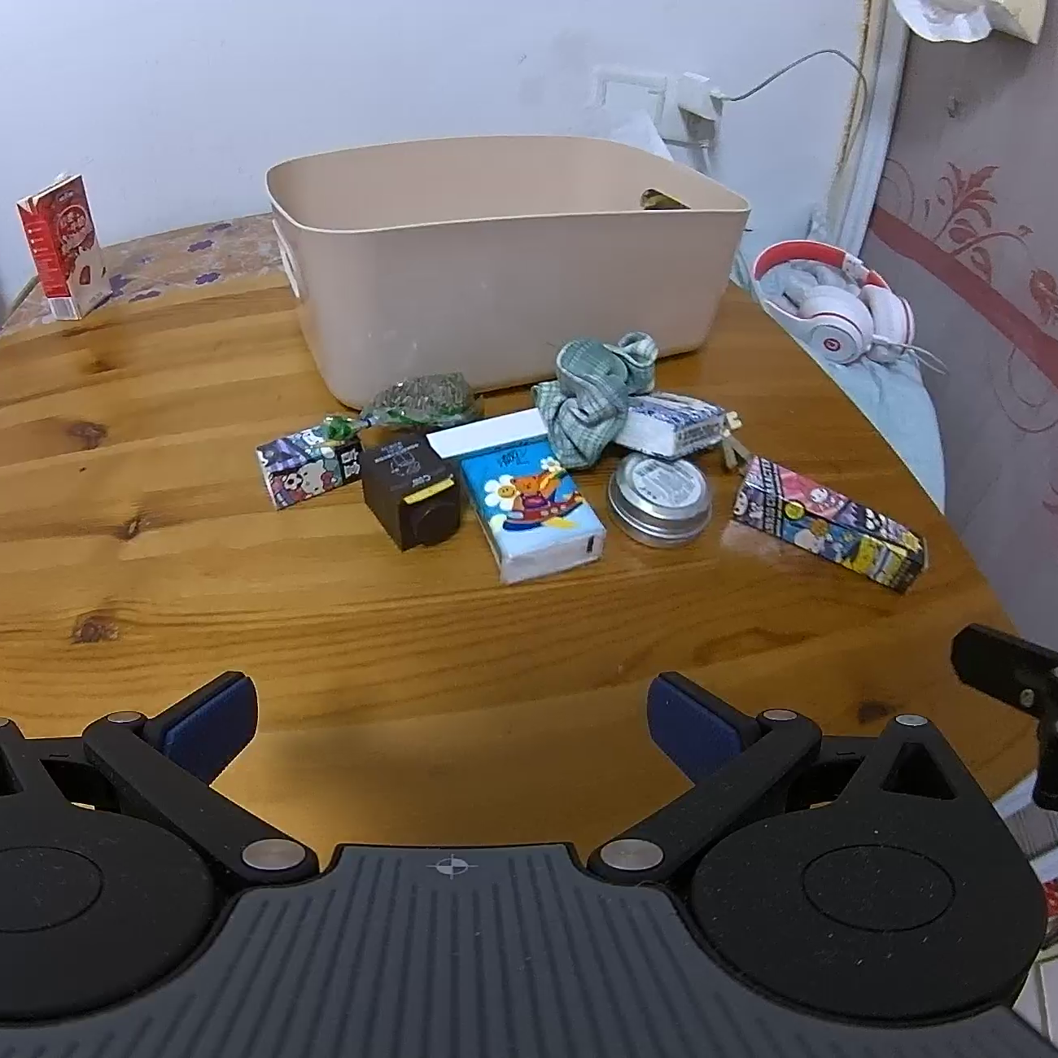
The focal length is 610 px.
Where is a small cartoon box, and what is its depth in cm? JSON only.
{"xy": [306, 468], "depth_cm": 28.6}
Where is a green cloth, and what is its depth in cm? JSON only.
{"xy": [596, 391], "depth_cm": 27.1}
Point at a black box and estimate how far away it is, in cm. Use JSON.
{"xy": [408, 498], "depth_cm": 25.5}
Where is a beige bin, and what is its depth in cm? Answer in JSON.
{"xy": [504, 270], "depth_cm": 27.9}
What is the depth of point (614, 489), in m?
0.28
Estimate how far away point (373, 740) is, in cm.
21.6
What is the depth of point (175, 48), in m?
0.44
